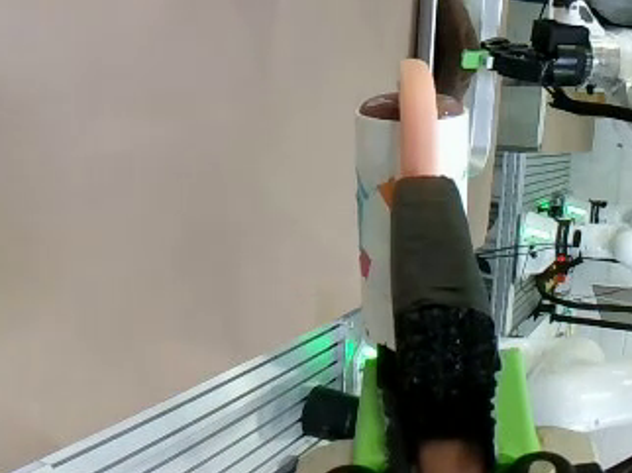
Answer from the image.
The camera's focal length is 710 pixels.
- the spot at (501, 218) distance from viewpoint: 218.2 cm
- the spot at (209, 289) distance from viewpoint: 56.7 cm
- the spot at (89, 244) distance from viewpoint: 44.8 cm
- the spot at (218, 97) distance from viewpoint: 53.9 cm
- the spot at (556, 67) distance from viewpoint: 85.8 cm
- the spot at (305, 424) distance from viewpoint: 104.7 cm
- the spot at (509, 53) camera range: 85.4 cm
